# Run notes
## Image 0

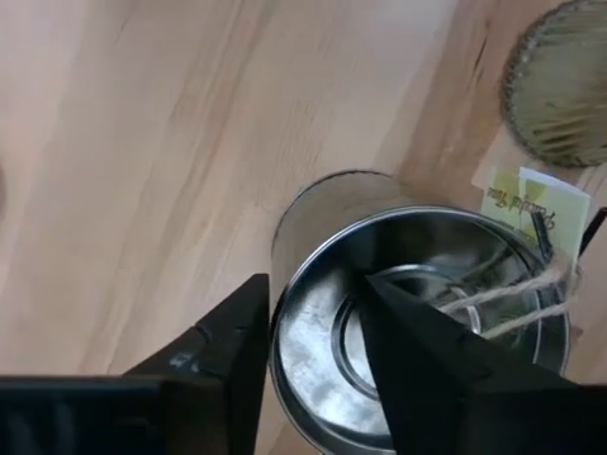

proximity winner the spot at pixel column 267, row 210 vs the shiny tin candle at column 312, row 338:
shiny tin candle at column 312, row 338
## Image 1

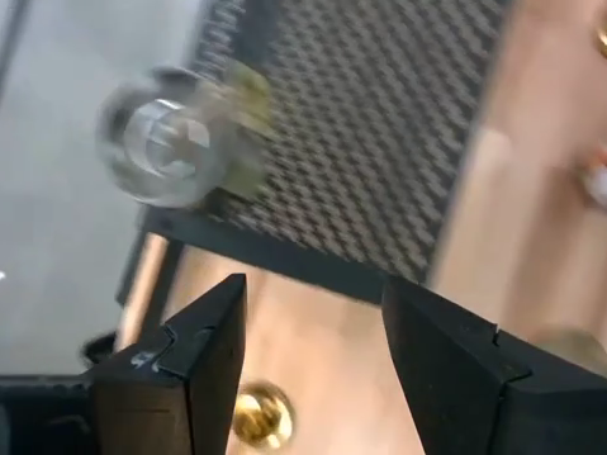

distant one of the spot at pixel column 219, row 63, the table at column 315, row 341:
table at column 315, row 341
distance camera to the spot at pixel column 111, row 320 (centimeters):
135.1
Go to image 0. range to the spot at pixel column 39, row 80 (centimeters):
15.8
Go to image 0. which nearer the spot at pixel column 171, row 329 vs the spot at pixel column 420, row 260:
spot at pixel column 420, row 260
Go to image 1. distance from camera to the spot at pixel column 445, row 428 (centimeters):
7.7
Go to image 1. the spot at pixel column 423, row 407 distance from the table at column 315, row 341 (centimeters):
34.3
